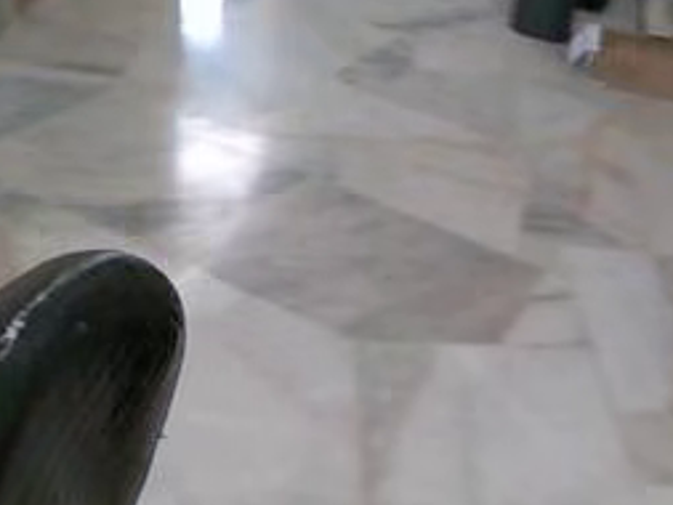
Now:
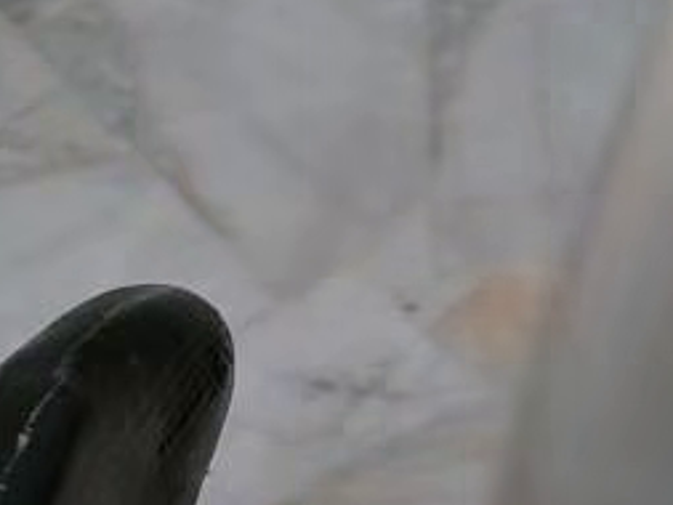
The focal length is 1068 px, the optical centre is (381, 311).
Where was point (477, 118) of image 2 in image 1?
[410, 494]
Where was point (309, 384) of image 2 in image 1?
out of view
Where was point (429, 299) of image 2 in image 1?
out of view
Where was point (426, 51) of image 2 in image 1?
[359, 431]
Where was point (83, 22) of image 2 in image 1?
hidden
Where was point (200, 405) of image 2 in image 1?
on the gripper
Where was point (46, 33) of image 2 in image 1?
out of view
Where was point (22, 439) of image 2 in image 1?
on the gripper
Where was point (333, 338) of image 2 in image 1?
out of view
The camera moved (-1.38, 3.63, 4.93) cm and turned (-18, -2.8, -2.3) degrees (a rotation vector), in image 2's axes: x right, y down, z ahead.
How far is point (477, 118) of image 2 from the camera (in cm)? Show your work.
Same point in image 1: (410, 494)
Lens distortion: small
With the camera's turn undone = (410, 494) rotated by (18, 2.8, 2.3) degrees = (462, 158)
Shift in y = 158 − 118 = 40 px
Pixels from centre = 158 − 311 = -153 px
Depth = (focal length × move down − pixels from centre × move ahead) / shift = (1068 × 3.63 − (-153) × 4.93) / 40 = (3876.84 − (-754.29)) / 40 = 4631.13 / 40 = 115.8 cm
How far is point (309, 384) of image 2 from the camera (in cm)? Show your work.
Same point in image 1: out of view, so can't triangulate
Depth by eye ≈ 95.2 cm
